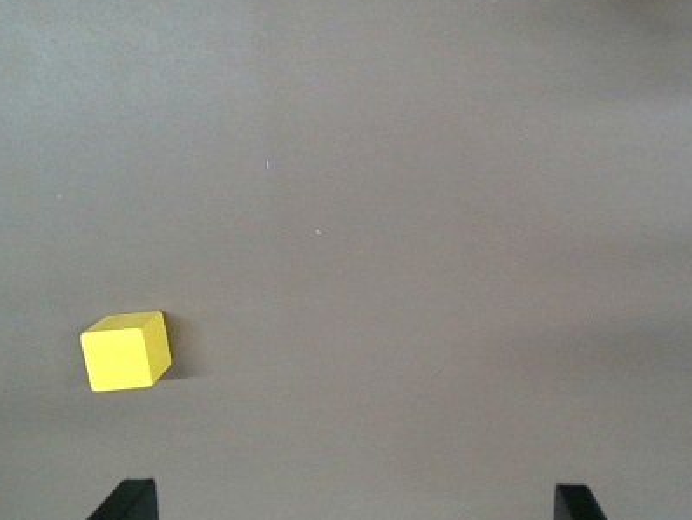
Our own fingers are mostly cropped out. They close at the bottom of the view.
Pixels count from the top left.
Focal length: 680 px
How far must I translate sideways so my jaws align with the yellow block near column 126, row 348?
Options: left: 20.2 centimeters | right: 20.2 centimeters
left: 20.2 centimeters
From the camera, how far is the yellow block near column 126, row 348?
Options: 29.9 centimeters | 154.9 centimeters | 51.7 centimeters | 89.5 centimeters
51.7 centimeters
